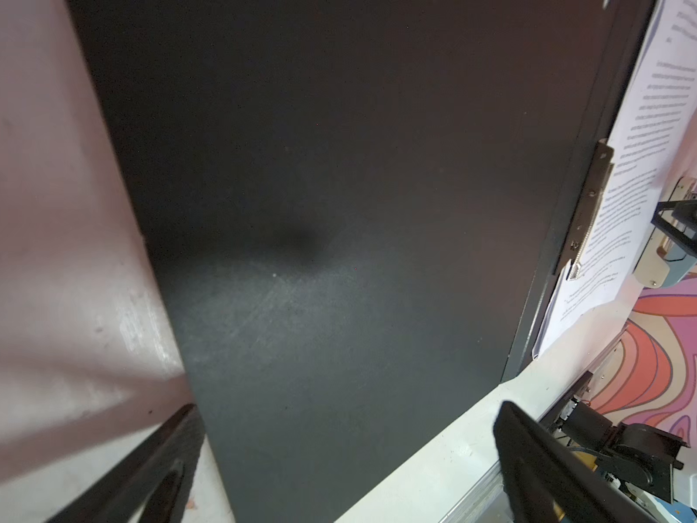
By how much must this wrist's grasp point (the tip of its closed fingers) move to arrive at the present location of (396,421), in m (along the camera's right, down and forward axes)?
(0.031, 0.042, 0.086)

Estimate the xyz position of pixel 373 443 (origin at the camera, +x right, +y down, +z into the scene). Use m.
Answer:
(0.015, 0.100, 0.175)

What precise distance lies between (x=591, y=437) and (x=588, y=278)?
1.216 feet

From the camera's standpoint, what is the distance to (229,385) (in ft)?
0.334

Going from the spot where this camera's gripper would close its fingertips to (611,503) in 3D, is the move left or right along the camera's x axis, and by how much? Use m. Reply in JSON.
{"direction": "right", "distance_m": 0.055}

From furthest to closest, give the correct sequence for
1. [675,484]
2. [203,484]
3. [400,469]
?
[675,484] → [400,469] → [203,484]

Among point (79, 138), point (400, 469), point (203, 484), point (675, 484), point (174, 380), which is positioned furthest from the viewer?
point (675, 484)

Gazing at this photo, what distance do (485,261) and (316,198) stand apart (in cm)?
11.3

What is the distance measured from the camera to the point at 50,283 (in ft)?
0.208

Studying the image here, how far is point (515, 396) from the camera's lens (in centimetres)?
33.3

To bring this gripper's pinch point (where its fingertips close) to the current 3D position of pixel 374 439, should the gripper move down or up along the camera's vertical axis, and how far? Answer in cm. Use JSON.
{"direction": "down", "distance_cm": 4.8}

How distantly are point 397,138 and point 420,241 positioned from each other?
4.3cm

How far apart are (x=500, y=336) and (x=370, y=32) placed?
211 millimetres

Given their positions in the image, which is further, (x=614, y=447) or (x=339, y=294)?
(x=614, y=447)

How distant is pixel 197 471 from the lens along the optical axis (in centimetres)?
10.8

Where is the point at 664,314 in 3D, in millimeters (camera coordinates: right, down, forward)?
(673, 106, 632)

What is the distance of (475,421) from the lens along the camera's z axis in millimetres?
277

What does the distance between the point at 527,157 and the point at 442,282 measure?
72 millimetres

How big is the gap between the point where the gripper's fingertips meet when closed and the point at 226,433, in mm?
47

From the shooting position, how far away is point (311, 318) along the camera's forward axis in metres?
0.110

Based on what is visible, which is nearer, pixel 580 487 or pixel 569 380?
pixel 580 487

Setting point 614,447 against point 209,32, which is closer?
point 209,32

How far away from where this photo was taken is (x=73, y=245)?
0.063 meters

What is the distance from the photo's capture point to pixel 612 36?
0.491ft

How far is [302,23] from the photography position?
0.070 m

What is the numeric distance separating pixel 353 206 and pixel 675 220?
47.3cm

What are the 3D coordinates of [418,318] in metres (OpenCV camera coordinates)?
(0.035, 0.026, 0.148)
